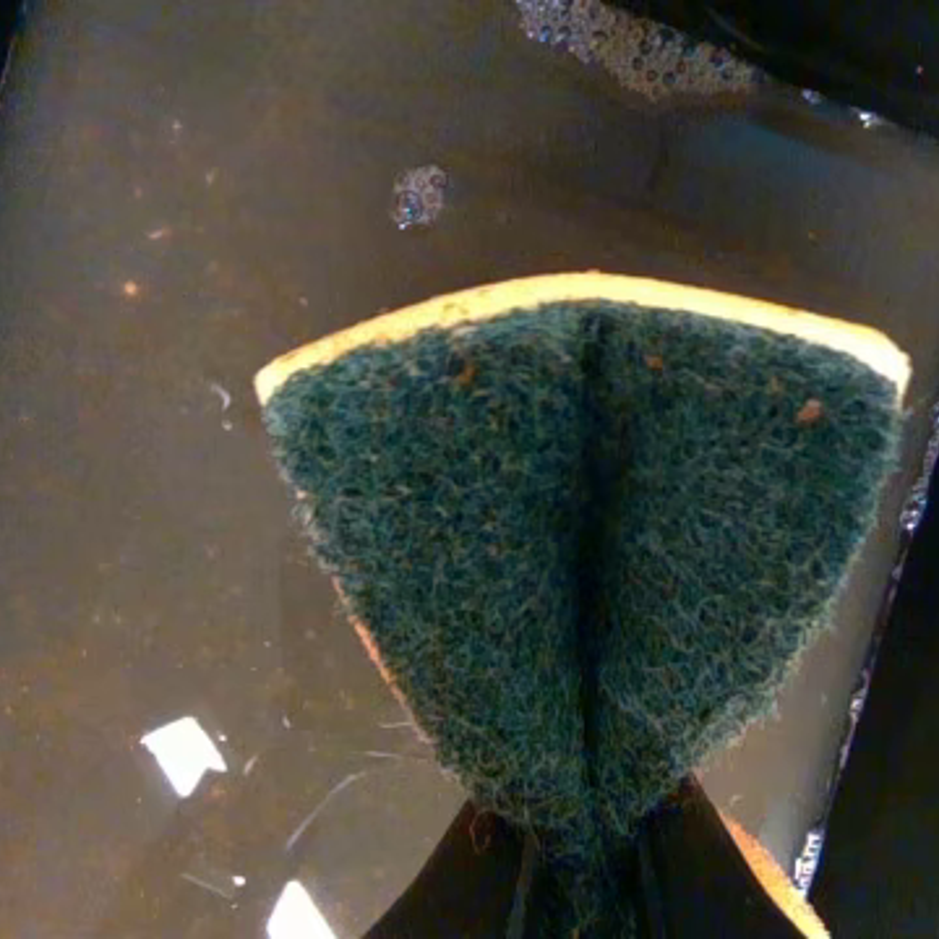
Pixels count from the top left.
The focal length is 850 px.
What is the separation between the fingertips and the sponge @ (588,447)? 4.2 cm
